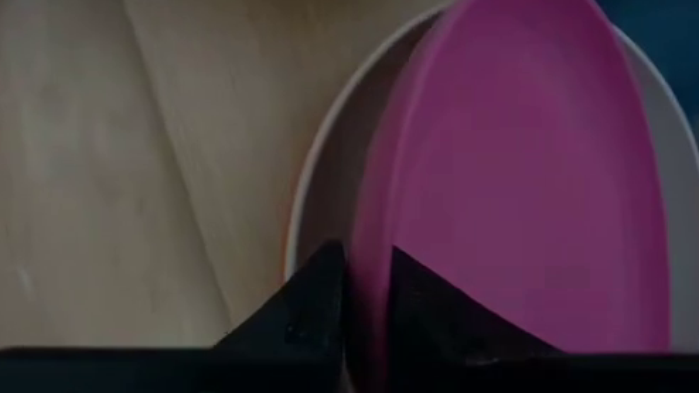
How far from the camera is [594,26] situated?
0.567 feet

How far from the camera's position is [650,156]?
208mm

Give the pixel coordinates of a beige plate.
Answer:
[317,195]

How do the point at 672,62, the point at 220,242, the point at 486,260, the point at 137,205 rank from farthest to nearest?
1. the point at 672,62
2. the point at 137,205
3. the point at 220,242
4. the point at 486,260

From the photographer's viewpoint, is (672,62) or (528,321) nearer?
(528,321)

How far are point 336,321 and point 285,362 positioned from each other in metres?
0.035

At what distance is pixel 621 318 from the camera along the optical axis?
20.4cm

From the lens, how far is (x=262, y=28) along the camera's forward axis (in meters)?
0.177

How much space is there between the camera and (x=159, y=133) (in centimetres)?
19.8

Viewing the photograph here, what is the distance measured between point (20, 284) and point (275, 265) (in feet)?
0.340

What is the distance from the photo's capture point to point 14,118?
0.576 feet

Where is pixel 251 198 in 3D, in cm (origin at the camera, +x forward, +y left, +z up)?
(17.5, 3.8, -0.1)

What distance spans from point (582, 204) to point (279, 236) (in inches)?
4.86

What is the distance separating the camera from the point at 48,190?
180mm

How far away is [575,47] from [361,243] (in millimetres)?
134

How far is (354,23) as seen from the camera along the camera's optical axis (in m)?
0.196

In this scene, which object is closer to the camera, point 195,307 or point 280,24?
point 280,24

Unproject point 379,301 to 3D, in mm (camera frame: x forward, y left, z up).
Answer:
(85, -5, -19)

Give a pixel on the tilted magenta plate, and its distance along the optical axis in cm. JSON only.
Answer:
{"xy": [524, 168], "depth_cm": 16.6}
